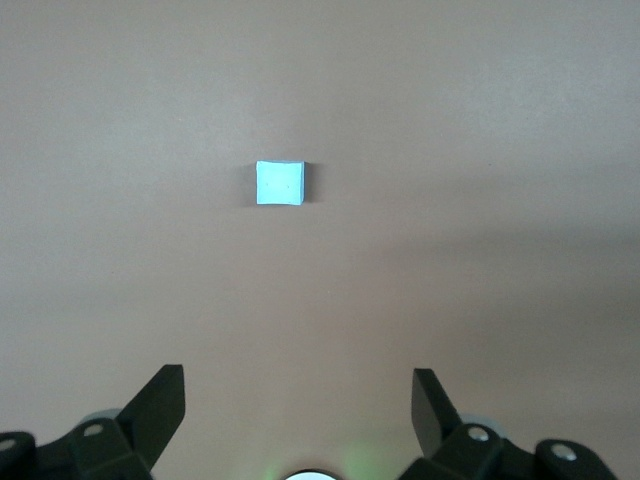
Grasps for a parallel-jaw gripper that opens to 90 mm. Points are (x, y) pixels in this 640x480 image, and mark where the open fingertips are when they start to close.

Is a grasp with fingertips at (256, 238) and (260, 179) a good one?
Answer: No

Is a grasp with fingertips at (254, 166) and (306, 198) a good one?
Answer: Yes

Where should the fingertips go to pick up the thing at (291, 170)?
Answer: [[254, 181], [310, 183]]

